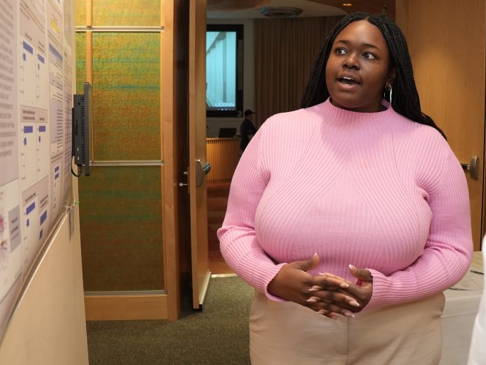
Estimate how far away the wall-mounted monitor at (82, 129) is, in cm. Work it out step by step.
Edges: (84, 82), (83, 176)
Real span ≈ 28.5 cm
Apparent span = √((84 - 83)² + (176 - 82)²) = 94 px
Focal length ≈ 600 px
Depth = focal length · real span / apparent span = 600 · 28.5 / 94 = 181.9 cm
